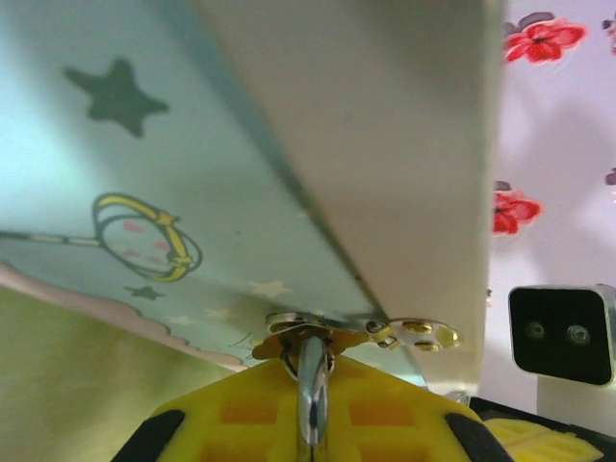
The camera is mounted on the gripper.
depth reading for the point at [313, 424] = 6.0 centimeters.
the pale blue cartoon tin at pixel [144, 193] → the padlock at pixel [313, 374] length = 4.1 centimeters.
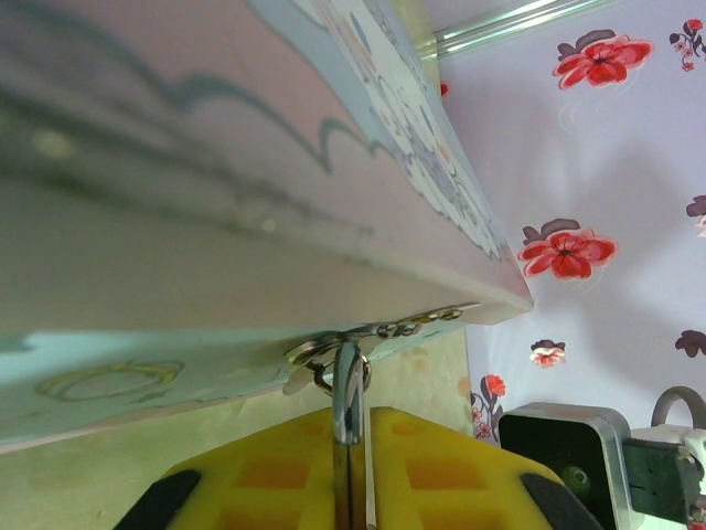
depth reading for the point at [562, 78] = 62.7 centimeters.
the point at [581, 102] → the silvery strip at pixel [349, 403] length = 67.9 centimeters.
